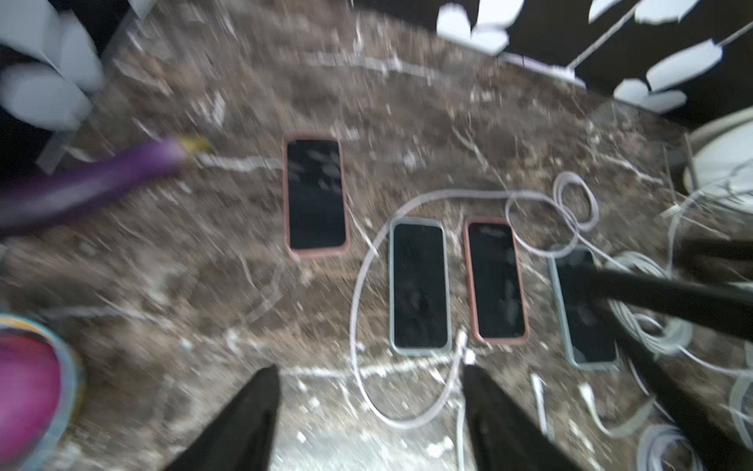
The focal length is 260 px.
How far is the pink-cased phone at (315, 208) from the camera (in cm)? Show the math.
Physical span ≈ 15.9 cm
Endpoints: (312, 133), (318, 257)
Span in the image = √((318 - 312)² + (257 - 133)²) = 124 px
Depth = focal length · physical span / span in the image = 260 · 15.9 / 124 = 33.3 cm
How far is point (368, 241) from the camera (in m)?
0.337
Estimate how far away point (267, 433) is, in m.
0.088
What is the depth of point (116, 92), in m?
0.322
